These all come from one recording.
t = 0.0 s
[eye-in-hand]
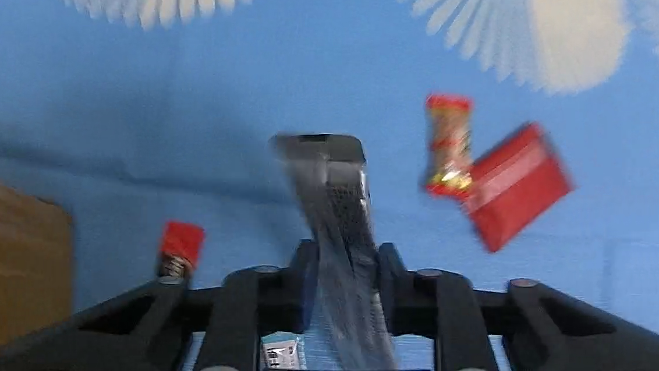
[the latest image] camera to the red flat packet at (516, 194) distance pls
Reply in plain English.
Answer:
Roughly 25.8 cm from the viewpoint.
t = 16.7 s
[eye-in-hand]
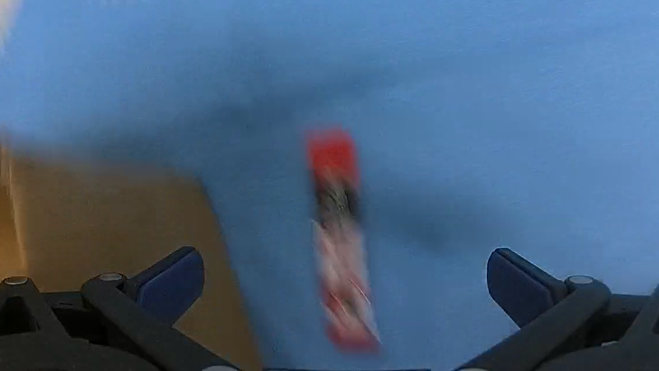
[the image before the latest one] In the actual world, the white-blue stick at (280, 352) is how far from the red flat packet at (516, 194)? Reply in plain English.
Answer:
16.9 cm or so.
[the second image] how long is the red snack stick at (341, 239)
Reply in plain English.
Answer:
Roughly 10.8 cm at its longest.
